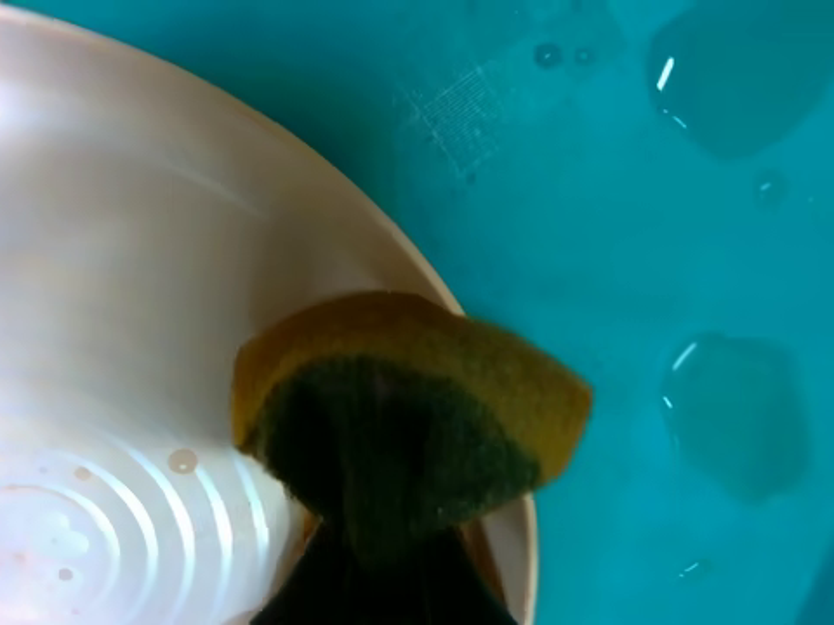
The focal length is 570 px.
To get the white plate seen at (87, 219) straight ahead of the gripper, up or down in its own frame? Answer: Up
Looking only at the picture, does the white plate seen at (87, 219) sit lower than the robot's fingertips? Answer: No
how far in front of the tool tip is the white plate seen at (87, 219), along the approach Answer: 22 mm
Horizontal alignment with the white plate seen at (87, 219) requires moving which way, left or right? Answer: Left
